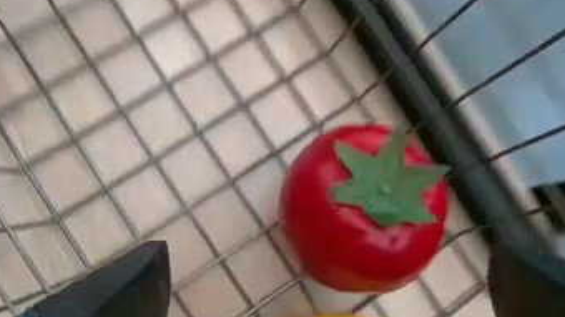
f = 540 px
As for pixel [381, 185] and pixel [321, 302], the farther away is pixel [321, 302].
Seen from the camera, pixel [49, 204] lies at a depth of 248mm.
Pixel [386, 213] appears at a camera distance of 217mm.
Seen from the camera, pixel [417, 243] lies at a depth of 221mm.
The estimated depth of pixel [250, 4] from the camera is 286mm.
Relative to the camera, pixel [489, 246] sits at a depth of 279mm.
